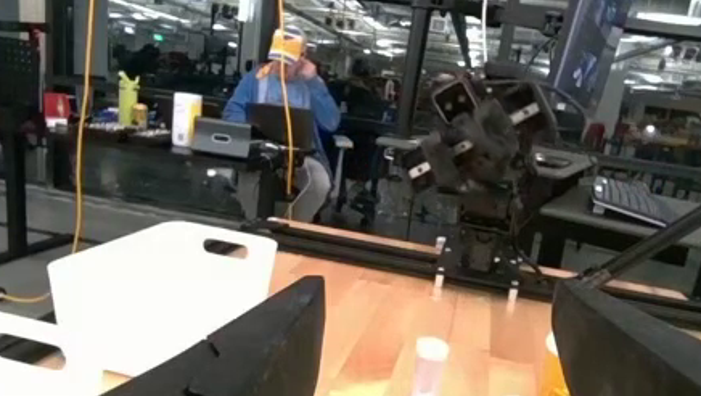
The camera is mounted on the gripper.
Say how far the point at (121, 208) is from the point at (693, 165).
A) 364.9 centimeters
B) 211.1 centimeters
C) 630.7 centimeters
A
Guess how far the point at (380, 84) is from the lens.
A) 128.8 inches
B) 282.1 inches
A
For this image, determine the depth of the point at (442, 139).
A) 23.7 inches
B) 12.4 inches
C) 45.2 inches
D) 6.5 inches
A
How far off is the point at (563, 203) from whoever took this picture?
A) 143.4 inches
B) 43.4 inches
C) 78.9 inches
B
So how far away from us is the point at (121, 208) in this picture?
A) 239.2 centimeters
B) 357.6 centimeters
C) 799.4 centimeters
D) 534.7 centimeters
B
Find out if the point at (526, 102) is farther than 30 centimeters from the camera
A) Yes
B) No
A
